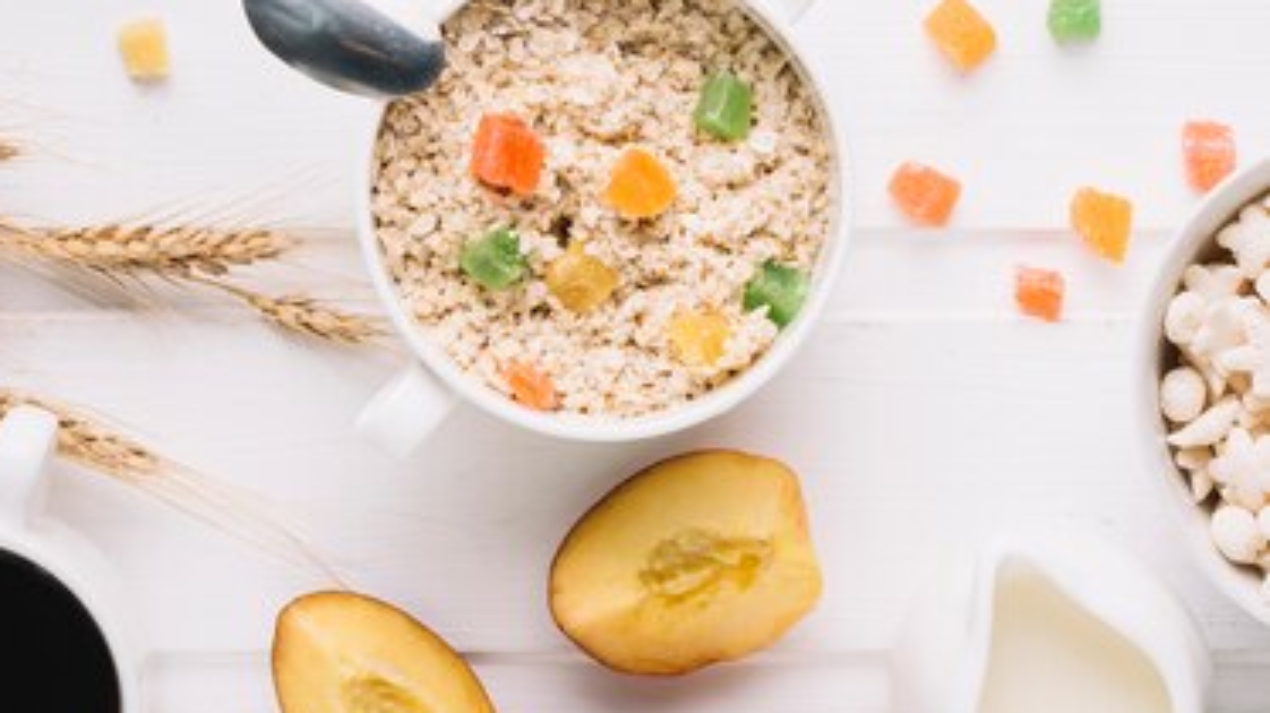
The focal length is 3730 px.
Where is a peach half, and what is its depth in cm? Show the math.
Location: (687, 565)
Endpoints: (555, 616), (806, 517)
Size in the image = √((806 - 555)² + (616 - 517)²) = 270 px
Physical size ≈ 6.5 cm
Distance = focal length · physical size / size in the image = 3730 · 6.5 / 270 = 89.8 cm
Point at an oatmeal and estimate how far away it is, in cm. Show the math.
Location: (606, 188)
Endpoints: (446, 351), (762, 28)
Size in the image = √((762 - 446)² + (351 - 28)²) = 452 px
Physical size ≈ 10.8 cm
Distance = focal length · physical size / size in the image = 3730 · 10.8 / 452 = 89.1 cm
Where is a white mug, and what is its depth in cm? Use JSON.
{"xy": [453, 381], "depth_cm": 87.3}
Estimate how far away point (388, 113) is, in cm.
89.7
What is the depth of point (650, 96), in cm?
89.9
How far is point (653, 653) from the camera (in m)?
0.908
